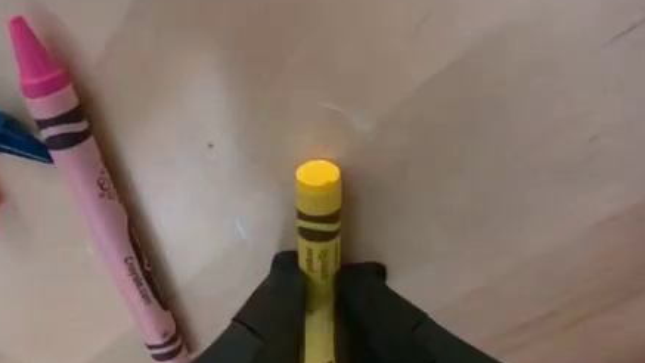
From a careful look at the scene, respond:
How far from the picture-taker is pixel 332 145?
7.6 centimetres

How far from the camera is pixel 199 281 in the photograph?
9.5 cm

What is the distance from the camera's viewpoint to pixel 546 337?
100 millimetres

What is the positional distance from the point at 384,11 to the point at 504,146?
0.028 metres

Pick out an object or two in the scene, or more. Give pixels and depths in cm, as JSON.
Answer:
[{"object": "wooden table", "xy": [506, 109], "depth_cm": 7.2}]

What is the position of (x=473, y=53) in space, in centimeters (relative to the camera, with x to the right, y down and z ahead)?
(2.0, -1.7, 6.7)

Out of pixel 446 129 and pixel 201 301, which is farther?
pixel 201 301

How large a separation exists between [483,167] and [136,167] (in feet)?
0.186

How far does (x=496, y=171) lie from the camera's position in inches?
3.06

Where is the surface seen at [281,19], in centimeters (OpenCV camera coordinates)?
(-0.6, -2.2, 6.5)

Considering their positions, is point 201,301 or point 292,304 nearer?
point 292,304

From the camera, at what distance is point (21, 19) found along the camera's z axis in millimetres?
64

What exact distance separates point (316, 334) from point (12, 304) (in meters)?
0.071

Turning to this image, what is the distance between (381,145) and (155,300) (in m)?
0.056

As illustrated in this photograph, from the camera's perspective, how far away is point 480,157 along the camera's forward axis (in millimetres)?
76

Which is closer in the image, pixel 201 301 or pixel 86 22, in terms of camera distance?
pixel 86 22

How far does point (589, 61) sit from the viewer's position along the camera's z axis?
0.068 meters

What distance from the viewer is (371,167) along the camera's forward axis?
7.8 centimetres
